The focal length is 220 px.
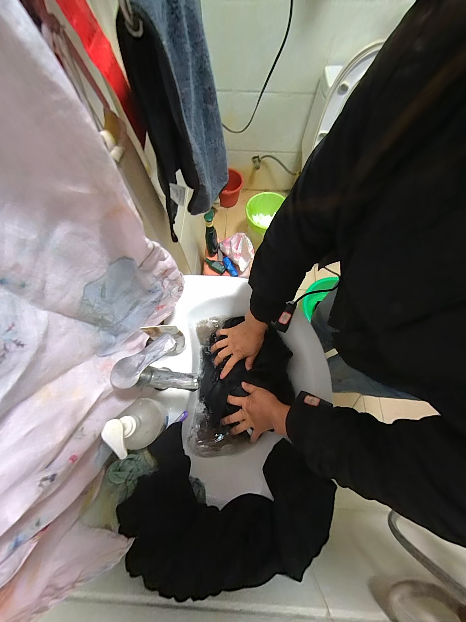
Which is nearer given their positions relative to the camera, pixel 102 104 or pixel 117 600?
pixel 102 104

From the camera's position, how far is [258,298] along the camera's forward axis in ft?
1.496

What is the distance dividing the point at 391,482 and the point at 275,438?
0.307 metres

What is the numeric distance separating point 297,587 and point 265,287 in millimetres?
468

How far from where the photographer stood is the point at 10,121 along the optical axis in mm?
152

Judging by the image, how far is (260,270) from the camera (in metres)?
0.434

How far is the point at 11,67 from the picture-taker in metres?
0.131

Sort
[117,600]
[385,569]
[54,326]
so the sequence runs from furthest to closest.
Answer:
[385,569], [117,600], [54,326]

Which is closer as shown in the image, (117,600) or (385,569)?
(117,600)

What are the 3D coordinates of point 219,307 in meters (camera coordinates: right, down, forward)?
(-0.036, -0.010, 0.611)

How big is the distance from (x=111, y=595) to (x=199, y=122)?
2.246 ft

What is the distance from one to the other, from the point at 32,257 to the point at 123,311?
15.3 centimetres

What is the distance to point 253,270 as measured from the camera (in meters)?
0.450

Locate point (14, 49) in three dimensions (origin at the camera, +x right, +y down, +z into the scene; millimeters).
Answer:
(-123, -148, 127)

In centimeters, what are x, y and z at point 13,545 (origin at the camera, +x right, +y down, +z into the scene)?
(-18.3, 19.6, 18.7)

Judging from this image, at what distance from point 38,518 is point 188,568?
216 millimetres

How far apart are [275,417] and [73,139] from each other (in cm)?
47.4

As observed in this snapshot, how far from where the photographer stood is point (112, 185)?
8.25 inches

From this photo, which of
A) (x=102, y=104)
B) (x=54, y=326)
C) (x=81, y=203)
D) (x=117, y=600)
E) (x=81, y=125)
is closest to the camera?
(x=81, y=125)

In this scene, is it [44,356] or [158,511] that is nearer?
[44,356]

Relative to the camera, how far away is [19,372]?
7.81 inches

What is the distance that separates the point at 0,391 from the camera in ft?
0.603

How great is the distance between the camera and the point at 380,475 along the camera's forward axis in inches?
9.95
